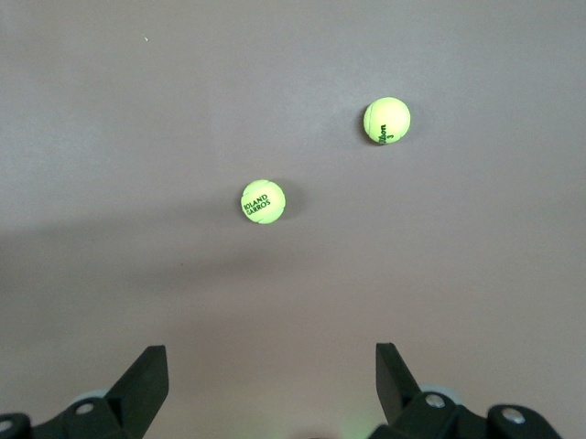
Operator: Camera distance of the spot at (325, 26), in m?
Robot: approximately 0.534 m
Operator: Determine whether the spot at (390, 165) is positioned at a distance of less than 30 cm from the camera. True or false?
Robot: false
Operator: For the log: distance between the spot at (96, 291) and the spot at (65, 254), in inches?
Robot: approximately 3.2 in
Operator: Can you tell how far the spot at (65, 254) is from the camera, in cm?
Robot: approximately 60.8 cm
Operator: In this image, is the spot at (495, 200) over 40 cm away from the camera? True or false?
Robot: true
